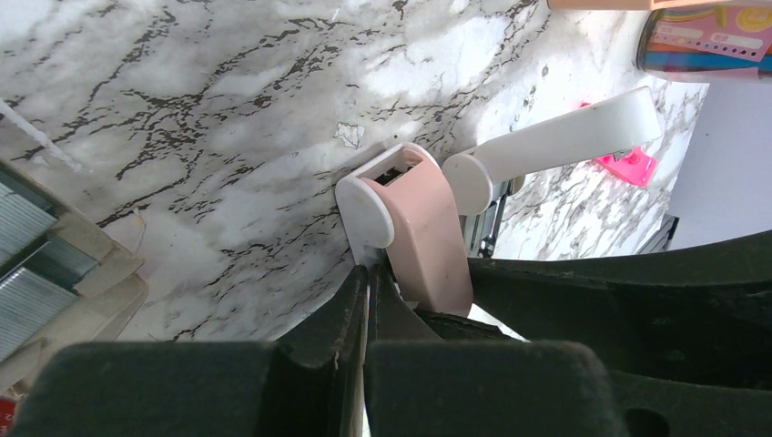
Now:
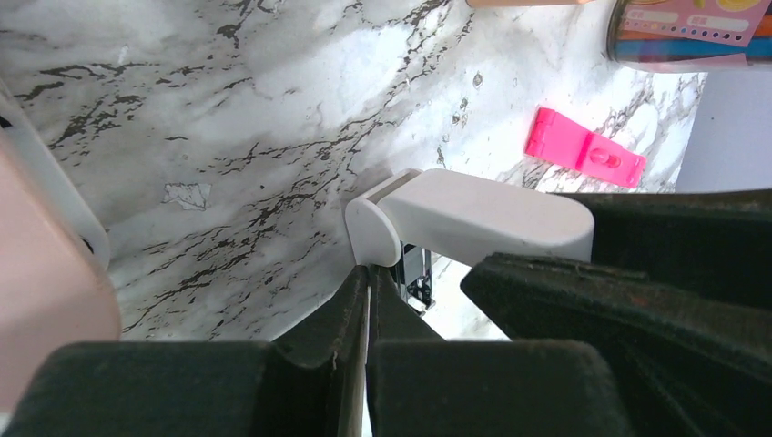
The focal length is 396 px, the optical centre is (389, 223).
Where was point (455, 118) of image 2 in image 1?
[525, 102]
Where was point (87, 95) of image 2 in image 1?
[310, 42]
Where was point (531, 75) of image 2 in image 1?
[581, 73]
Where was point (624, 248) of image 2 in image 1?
moved
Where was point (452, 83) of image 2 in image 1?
[528, 71]
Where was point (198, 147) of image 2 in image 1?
[364, 95]
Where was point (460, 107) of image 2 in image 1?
[530, 93]
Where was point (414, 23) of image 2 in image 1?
[512, 16]
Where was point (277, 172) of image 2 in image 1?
[406, 126]
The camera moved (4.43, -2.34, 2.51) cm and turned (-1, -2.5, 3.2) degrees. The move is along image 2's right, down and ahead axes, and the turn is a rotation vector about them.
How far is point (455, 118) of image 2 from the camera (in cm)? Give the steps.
In image 1: (525, 102)
Lens distortion: small
Without the rotation = (525, 102) rotated by (1, 2.5, -3.2) degrees = (538, 84)
Disparity in x = 538 − 455 = 83 px
Pixels from centre = 538 − 389 = 149 px
Depth = (focal length × move right − pixels from centre × move ahead) / disparity = (396 × 4.43 − 149 × 2.51) / 83 = (1754.28 − 373.99) / 83 = 1380.29 / 83 = 16.6 cm
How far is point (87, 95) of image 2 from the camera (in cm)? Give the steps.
In image 1: (310, 42)
Lens distortion: small
Without the rotation = (310, 42) rotated by (1, 2.5, -3.2) degrees = (317, 39)
Disparity in x = 317 − 87 = 230 px
Pixels from centre = 317 − 389 = -72 px
Depth = (focal length × move right − pixels from centre × move ahead) / disparity = (396 × 4.43 − (-72) × 2.51) / 230 = (1754.28 − (-180.72)) / 230 = 1935 / 230 = 8.4 cm
